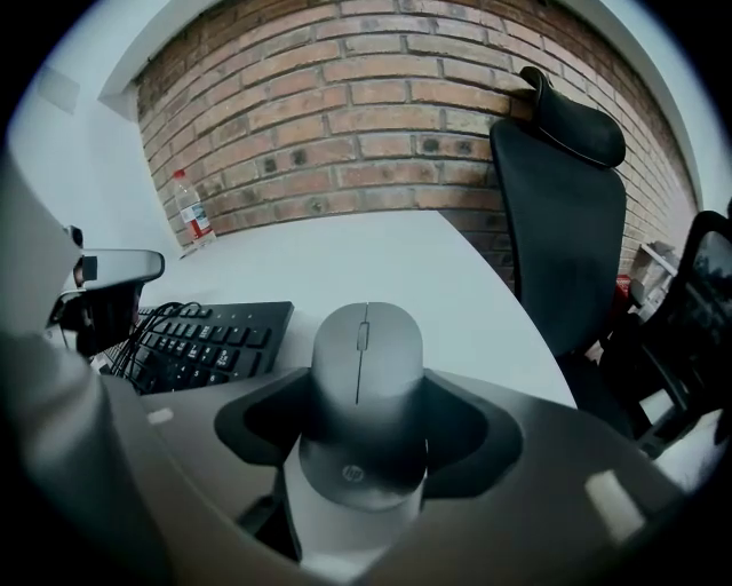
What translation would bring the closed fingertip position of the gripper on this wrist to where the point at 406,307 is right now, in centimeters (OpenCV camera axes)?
(4.5, -3.6, 5.2)

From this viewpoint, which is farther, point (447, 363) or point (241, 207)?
point (241, 207)

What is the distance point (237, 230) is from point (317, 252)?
1.223 ft

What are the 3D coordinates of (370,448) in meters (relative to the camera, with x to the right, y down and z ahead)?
(0.002, 0.071, 0.061)

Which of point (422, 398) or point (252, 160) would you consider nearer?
point (422, 398)

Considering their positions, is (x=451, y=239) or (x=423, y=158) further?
(x=423, y=158)

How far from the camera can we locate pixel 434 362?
0.378 feet

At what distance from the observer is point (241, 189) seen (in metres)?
0.358

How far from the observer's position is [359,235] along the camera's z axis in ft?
0.972

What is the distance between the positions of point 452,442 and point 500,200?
511 millimetres

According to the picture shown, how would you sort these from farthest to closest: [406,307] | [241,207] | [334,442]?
[241,207]
[406,307]
[334,442]

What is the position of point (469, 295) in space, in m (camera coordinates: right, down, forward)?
(0.105, 0.006, 0.160)

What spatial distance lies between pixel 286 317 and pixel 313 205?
357 millimetres

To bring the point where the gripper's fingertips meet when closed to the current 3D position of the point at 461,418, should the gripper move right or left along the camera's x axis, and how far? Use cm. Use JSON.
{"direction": "right", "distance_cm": 4.2}

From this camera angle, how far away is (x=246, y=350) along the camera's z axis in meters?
0.100

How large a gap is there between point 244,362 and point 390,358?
93mm

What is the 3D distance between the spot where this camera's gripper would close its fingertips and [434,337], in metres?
0.068

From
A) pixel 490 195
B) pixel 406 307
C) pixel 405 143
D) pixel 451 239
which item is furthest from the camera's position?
pixel 490 195

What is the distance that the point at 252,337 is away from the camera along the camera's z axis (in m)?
0.108

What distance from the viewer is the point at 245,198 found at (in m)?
0.374

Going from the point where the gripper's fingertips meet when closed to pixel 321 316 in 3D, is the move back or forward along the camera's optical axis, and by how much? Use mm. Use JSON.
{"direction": "forward", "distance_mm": 54}

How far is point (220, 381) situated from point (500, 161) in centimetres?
39.5

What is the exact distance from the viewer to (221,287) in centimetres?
21.8

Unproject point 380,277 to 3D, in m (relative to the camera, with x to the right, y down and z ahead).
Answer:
(0.016, -0.014, 0.198)

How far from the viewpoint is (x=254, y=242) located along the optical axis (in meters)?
0.343

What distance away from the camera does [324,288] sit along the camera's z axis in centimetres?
19.1

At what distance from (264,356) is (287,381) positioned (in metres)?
0.044
